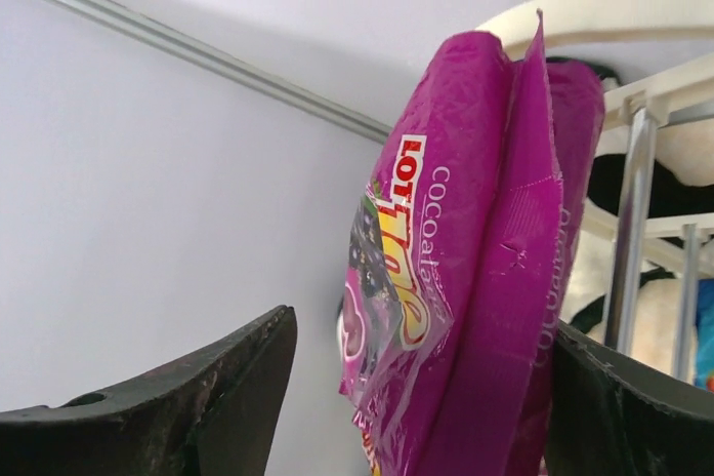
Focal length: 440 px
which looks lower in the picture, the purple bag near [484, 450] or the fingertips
The purple bag near [484, 450]

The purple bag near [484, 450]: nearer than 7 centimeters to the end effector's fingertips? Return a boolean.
True

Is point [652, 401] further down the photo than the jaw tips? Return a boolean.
True

